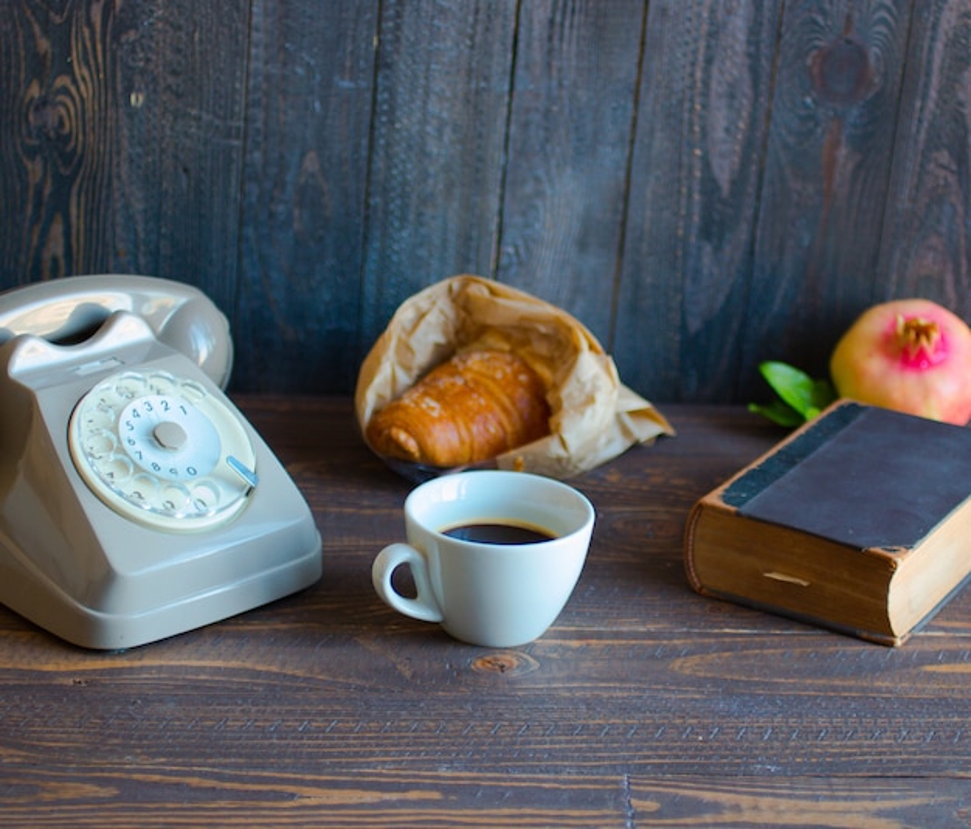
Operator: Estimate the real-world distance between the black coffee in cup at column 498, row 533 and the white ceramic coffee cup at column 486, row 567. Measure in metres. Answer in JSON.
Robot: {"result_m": 0.053}
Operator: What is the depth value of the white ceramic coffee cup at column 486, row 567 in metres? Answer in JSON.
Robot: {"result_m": 0.831}
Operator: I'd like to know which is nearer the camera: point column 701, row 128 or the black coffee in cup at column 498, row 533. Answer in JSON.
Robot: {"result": "black coffee in cup at column 498, row 533"}
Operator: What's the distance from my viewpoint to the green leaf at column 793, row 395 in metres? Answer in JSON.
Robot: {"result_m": 1.146}
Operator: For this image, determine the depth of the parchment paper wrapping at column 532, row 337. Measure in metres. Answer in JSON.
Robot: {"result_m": 1.076}
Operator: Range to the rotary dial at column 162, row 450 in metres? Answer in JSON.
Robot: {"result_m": 0.886}
